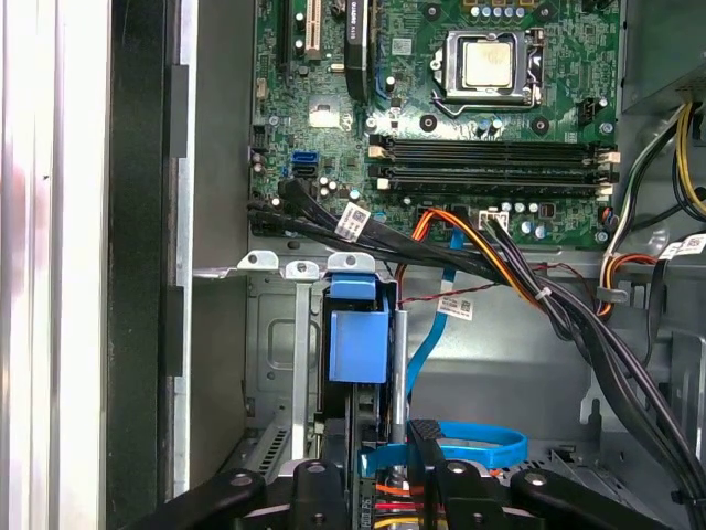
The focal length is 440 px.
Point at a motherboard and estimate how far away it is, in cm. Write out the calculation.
Pixel: (467, 107)
Opposite edges: (254, 124), (614, 124)
Size in the image = 614 - 254 = 360 px
Actual size ≈ 24.4 cm
Distance = focal length · actual size / size in the image = 440 · 24.4 / 360 = 29.8 cm
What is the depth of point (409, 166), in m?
0.292
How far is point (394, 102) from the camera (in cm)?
29.6
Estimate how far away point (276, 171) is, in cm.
30.0
